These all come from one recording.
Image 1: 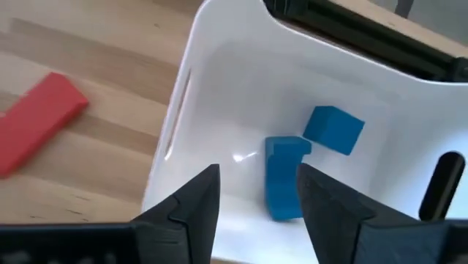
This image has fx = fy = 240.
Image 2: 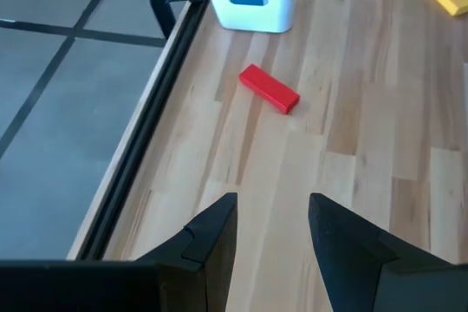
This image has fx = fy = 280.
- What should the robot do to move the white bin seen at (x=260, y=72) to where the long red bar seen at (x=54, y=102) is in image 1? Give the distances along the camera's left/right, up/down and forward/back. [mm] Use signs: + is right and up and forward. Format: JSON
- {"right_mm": -153, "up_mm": -28, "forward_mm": -28}
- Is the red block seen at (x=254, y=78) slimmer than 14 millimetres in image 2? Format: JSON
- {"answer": false}
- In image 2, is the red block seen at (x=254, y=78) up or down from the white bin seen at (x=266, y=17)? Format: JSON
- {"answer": "down"}
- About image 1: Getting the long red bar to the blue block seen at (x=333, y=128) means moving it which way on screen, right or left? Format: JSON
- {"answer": "right"}
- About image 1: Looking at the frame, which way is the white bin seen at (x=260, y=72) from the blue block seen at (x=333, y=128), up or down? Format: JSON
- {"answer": "up"}
